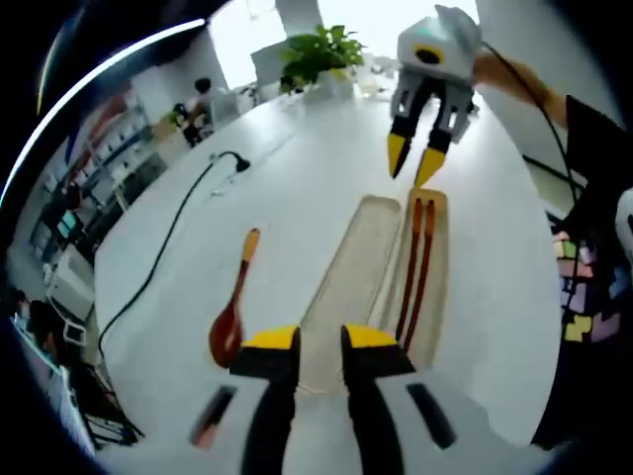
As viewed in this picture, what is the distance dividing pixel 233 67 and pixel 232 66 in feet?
0.110

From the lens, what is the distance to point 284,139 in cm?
49.7

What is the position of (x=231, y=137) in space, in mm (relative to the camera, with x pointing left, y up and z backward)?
(342, 368, -666)

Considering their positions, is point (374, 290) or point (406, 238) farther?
point (406, 238)

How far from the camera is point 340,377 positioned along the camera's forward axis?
0.463 feet

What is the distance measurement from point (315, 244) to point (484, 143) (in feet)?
1.441

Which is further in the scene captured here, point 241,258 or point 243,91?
point 243,91

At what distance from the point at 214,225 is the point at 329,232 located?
8.03 inches

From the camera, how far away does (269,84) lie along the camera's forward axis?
2.239m

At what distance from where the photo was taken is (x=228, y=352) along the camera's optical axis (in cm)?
16.5

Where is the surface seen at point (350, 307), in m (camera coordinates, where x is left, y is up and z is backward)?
(-0.026, -0.067, -0.183)

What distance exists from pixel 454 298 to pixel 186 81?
18.250 ft

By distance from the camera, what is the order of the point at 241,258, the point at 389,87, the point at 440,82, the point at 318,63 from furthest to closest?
the point at 389,87, the point at 318,63, the point at 241,258, the point at 440,82

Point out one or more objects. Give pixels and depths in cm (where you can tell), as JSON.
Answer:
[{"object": "wooden spoon", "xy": [230, 314], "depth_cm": 19.2}, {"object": "long cutlery case", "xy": [438, 267], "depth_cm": 18.6}, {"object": "black cable", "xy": [162, 251]}, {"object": "potted plant", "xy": [317, 54]}]

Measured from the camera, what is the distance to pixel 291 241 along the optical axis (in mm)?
253

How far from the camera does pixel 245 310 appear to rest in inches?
7.98

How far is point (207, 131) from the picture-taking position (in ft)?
6.817

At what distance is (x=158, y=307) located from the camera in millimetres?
225
